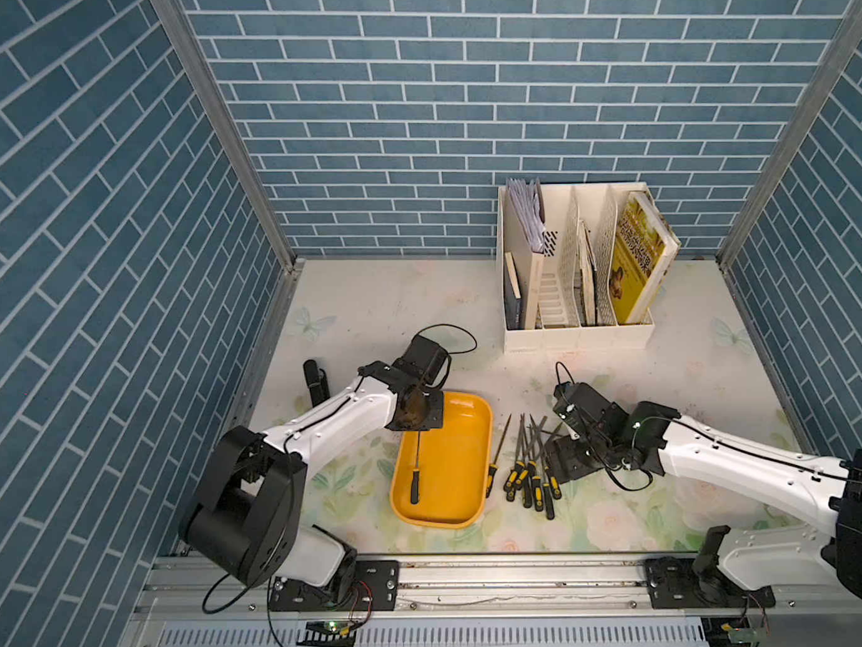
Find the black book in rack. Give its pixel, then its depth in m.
(515, 307), 0.933 m
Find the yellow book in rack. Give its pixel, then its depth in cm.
(646, 248), 94.1 cm
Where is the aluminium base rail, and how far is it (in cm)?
(574, 602), 74.1 cm
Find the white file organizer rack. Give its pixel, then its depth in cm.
(573, 275), 103.2 cm
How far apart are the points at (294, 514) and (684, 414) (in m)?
0.782
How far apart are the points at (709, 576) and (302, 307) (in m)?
0.982
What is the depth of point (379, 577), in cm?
75.4
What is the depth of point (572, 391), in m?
0.680
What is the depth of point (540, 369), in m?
1.022
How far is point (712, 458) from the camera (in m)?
0.520
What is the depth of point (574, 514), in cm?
82.9
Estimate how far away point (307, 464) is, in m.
0.462
